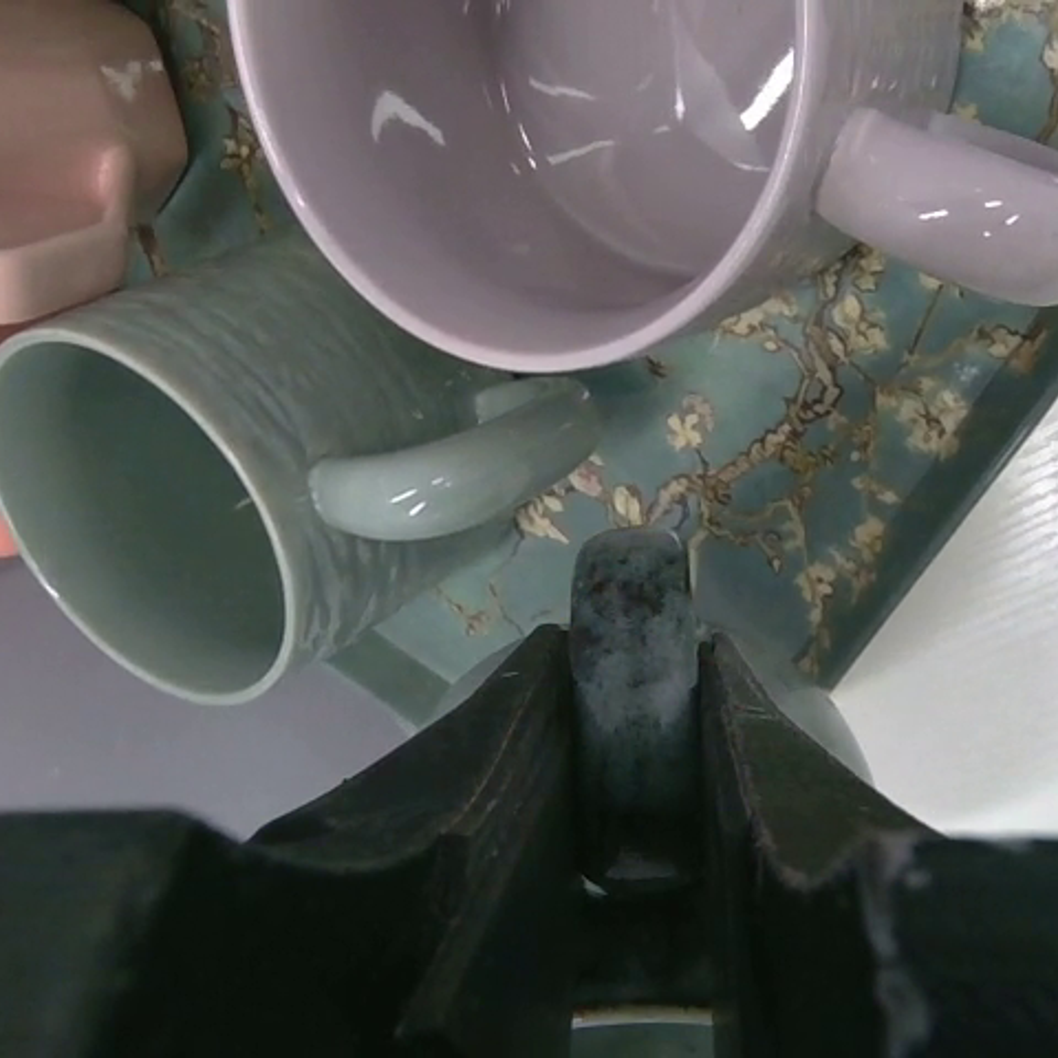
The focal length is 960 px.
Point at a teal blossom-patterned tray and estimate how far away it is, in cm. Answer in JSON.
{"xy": [821, 428], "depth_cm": 22.5}
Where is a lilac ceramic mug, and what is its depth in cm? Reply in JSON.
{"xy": [574, 166], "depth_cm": 21.9}
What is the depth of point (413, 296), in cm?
15.3
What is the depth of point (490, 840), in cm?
7.0
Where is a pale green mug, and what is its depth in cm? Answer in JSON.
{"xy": [254, 463], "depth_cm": 18.3}
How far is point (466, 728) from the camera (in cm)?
9.8
